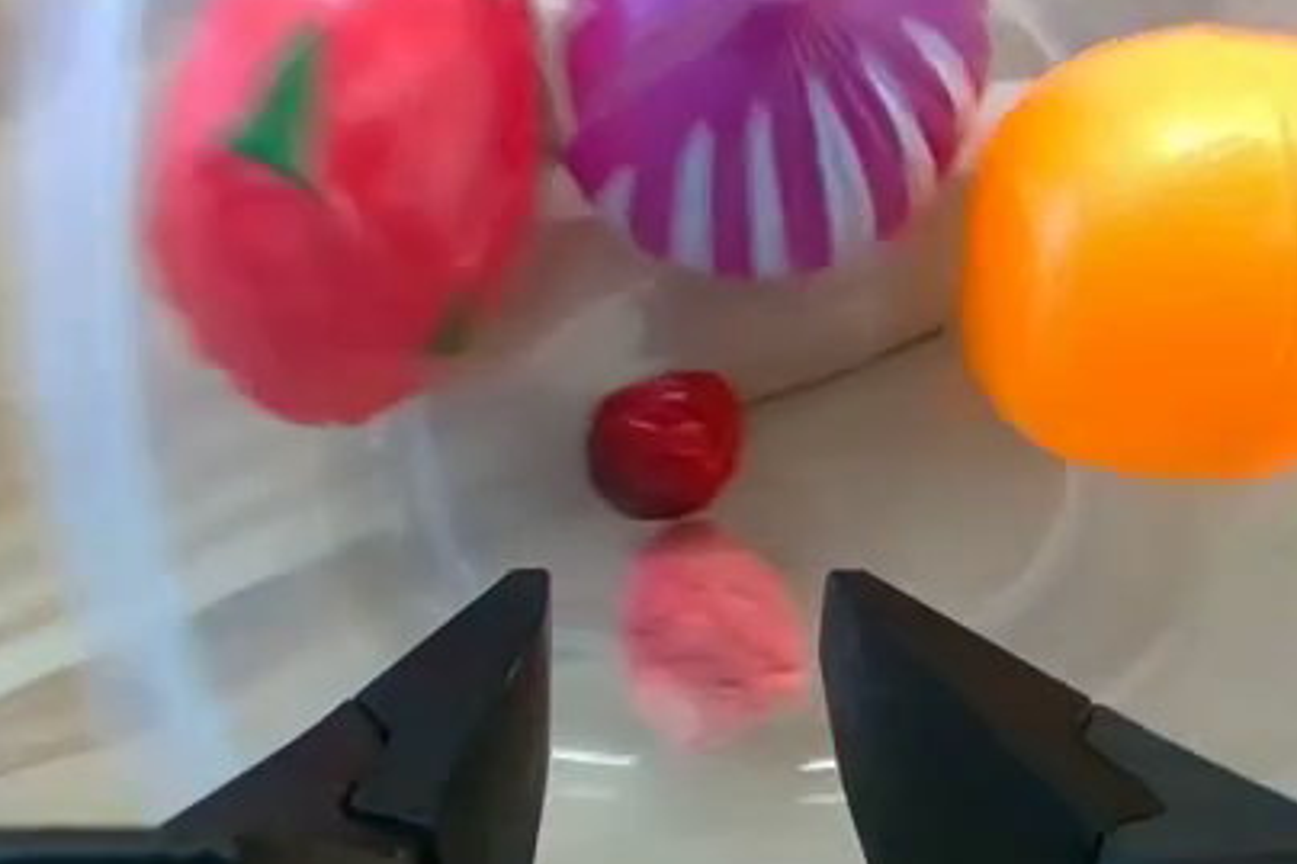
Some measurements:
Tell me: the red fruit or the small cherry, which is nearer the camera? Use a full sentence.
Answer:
The nearer to the camera, of the red fruit and the small cherry, is the red fruit.
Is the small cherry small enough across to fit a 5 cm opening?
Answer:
Yep
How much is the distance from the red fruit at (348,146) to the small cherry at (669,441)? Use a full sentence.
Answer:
Going straight from the red fruit to the small cherry covers 5.9 cm.
